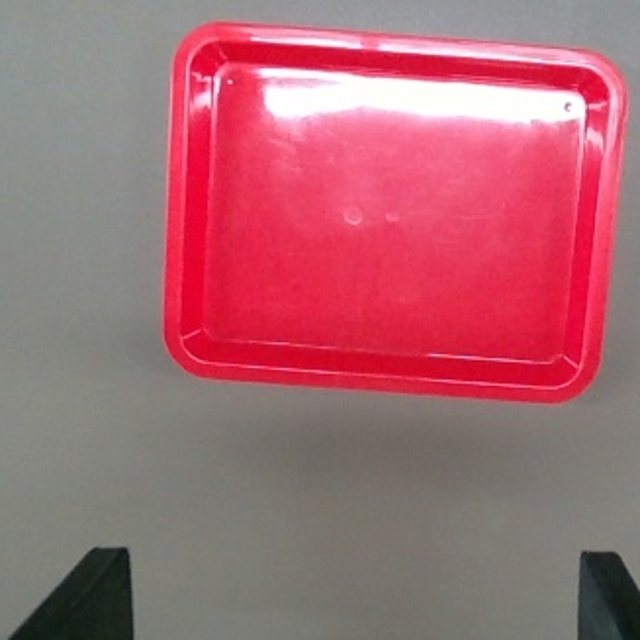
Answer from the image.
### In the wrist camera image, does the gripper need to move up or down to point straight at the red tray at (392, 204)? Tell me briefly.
Up.

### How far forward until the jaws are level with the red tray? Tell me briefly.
About 17.1 inches along the axis.

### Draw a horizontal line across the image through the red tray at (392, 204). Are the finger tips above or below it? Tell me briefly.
In the image, the finger tips are below the red tray at (392, 204).

